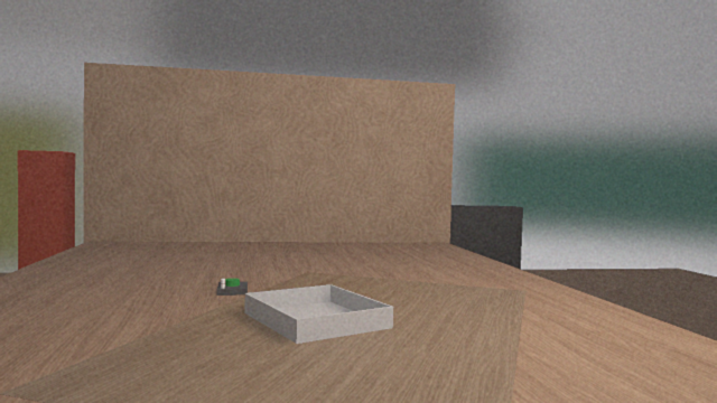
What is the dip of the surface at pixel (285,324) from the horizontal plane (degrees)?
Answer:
90 deg.
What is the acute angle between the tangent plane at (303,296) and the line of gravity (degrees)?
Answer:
0 deg.
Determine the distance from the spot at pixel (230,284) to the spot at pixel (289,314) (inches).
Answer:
7.4 inches.
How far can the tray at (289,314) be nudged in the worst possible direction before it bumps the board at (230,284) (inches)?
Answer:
4.5 inches.
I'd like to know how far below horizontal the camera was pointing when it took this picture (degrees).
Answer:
3 deg.
